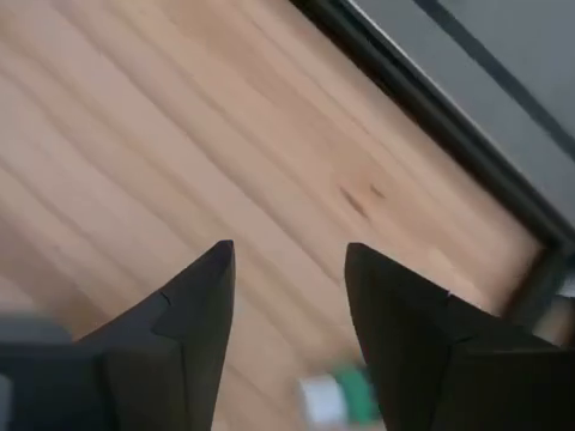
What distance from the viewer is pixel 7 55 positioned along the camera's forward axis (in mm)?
235

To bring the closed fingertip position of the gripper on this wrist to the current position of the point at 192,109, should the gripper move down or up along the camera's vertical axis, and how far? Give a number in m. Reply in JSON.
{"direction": "up", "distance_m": 0.091}

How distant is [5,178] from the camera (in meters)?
0.223

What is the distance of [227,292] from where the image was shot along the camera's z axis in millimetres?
92

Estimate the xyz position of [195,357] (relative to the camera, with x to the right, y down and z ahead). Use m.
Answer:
(-0.016, 0.025, 0.068)

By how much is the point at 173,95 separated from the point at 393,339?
23.1 cm

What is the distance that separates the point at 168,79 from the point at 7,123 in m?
0.104

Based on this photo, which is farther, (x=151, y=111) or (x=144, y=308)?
(x=151, y=111)

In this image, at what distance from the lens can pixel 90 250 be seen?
23.0cm

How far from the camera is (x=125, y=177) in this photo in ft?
0.793

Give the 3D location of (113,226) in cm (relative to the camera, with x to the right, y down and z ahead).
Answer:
(-10.9, 0.7, 23.5)

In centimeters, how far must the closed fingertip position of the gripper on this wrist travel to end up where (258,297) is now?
14.7

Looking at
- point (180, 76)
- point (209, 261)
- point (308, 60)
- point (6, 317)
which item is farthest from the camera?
point (308, 60)

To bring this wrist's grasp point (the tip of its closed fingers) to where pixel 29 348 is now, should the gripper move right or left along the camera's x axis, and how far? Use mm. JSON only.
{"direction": "left", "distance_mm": 28}

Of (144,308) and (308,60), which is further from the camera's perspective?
(308,60)

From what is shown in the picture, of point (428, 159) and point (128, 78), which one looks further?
point (428, 159)

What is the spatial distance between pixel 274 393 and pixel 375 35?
25.5 cm

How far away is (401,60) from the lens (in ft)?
0.933

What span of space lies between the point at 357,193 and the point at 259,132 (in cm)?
8.2

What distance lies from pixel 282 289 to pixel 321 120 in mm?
123

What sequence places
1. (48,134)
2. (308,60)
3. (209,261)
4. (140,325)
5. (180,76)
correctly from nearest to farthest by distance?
(140,325), (209,261), (48,134), (180,76), (308,60)

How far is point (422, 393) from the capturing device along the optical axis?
68mm

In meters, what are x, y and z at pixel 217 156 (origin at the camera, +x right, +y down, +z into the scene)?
(-0.048, -0.040, 0.259)

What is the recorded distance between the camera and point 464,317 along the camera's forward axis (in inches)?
2.60

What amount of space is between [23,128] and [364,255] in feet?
0.777

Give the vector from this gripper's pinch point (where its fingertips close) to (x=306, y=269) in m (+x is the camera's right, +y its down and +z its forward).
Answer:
(0.009, 0.018, 0.153)

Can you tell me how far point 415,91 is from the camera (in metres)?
0.285
